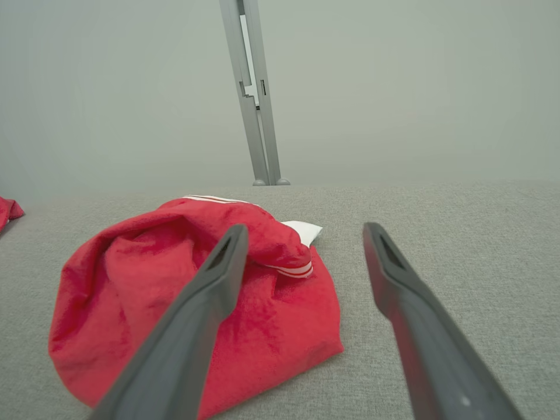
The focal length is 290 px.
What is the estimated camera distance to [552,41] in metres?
0.545

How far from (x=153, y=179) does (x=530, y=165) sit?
3.389 ft

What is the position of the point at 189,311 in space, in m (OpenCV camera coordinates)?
(-0.023, 0.025, 0.073)

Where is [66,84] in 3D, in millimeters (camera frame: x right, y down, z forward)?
(-569, -334, 771)

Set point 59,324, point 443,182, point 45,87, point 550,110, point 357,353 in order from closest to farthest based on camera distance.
point 59,324 < point 357,353 < point 443,182 < point 550,110 < point 45,87

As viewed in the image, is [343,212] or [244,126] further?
[244,126]

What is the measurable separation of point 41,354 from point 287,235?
23.8 cm

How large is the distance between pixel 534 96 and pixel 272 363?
0.793m

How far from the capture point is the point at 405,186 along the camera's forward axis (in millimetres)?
429

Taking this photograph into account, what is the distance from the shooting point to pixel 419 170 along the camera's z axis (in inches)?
28.85

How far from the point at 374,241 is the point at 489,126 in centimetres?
75.4

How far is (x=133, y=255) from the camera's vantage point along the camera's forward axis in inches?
7.67

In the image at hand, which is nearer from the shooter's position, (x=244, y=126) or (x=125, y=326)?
(x=125, y=326)

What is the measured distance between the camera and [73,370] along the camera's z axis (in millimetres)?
175

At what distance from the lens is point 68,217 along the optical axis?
1.551 ft

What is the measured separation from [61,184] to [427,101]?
1104 millimetres

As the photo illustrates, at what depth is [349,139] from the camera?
723 mm

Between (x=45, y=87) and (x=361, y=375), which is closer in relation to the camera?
(x=361, y=375)

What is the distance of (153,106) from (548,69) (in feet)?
3.075

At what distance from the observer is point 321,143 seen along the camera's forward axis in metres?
0.743

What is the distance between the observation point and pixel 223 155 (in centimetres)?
80.8

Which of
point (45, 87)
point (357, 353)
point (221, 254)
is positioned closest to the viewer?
point (221, 254)

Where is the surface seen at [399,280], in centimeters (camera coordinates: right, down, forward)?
(3.3, 2.0, 7.8)
